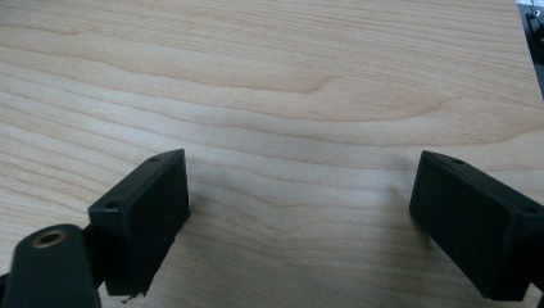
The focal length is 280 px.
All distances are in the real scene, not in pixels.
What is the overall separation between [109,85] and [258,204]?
0.091 meters

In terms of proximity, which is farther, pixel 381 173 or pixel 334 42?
pixel 334 42

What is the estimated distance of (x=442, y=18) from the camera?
14.9 centimetres

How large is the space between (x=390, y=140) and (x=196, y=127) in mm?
81

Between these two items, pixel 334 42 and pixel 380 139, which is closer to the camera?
pixel 380 139

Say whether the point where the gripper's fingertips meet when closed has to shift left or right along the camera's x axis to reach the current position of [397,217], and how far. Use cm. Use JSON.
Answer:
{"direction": "right", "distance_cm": 3.6}

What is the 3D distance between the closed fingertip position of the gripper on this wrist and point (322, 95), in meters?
0.038

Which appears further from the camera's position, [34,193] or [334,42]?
[334,42]

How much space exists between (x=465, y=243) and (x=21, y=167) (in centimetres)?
15.5

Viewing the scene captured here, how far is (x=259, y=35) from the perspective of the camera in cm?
14.4

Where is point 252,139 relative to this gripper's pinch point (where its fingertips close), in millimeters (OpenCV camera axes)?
(-17, -13, 3)

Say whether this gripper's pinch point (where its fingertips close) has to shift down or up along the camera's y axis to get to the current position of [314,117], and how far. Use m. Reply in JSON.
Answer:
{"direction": "up", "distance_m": 0.022}

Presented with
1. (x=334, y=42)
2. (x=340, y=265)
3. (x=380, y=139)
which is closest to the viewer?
(x=340, y=265)

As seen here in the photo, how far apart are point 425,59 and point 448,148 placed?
0.161ft

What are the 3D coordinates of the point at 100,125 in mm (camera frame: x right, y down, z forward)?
(-74, -12, 120)

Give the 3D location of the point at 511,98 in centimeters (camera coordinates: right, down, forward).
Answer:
(10.8, -2.5, 12.4)

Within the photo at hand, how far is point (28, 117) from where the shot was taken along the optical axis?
12.2 cm

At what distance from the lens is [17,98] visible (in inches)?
5.00

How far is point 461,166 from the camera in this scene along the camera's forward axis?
0.076 meters

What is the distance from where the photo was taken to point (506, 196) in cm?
6.1

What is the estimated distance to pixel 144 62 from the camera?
0.137 m

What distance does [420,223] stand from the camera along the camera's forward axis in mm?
95

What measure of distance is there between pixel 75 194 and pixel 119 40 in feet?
0.274

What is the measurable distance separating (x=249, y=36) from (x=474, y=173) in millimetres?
117

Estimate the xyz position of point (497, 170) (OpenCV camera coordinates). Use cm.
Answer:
(8.9, 0.6, 10.9)

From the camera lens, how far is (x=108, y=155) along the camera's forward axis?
4.44 inches

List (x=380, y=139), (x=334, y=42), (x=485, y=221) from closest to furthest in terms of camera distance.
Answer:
(x=485, y=221), (x=380, y=139), (x=334, y=42)
